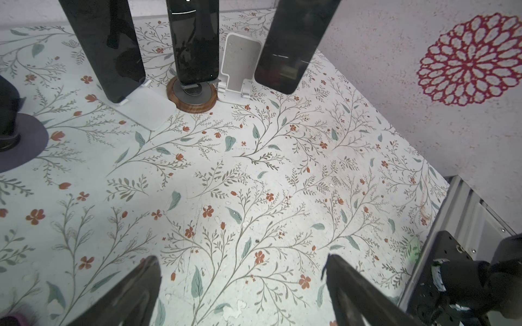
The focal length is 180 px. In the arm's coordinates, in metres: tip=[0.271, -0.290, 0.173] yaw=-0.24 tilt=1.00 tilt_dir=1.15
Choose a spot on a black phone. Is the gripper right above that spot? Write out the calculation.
Black phone: pixel (193, 16)
Spot straight below the gripper: (207, 269)
Offset right in the image ≈ -0.060 m
Offset up in the image ≈ 0.280 m
Image right, in the arm's axes = (cos(yaw), sin(yaw)) = (cos(-0.24), sin(-0.24)) = (0.971, -0.238)
Image up, in the arm's axes = (-sin(yaw), cos(yaw)) = (0.238, 0.971)
Move = offset right · image right + offset up · image up = -0.060 · (0.971, -0.238) + 0.280 · (0.238, 0.971) = (0.008, 0.286) m
Target = tip + move = (0.271, -0.290) + (0.008, 0.286) = (0.279, -0.004) m
Length of the move = √(0.008² + 0.286²) = 0.286 m
Lined up (within 0.02 m)? 0.286 ≥ 0.02, so no
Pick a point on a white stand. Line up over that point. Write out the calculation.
White stand: pixel (243, 48)
Spot straight below the gripper: (207, 269)
Offset right in the image ≈ 0.021 m
Offset up in the image ≈ 0.316 m
Image right, in the arm's axes = (cos(yaw), sin(yaw)) = (cos(-0.24), sin(-0.24)) = (0.971, -0.238)
Image up, in the arm's axes = (-sin(yaw), cos(yaw)) = (0.238, 0.971)
Move = offset right · image right + offset up · image up = 0.021 · (0.971, -0.238) + 0.316 · (0.238, 0.971) = (0.096, 0.302) m
Target = tip + move = (0.271, -0.290) + (0.096, 0.302) = (0.367, 0.012) m
Length of the move = √(0.096² + 0.302²) = 0.317 m
Lined up to begin with (within 0.02 m)? 0.317 ≥ 0.02, so no
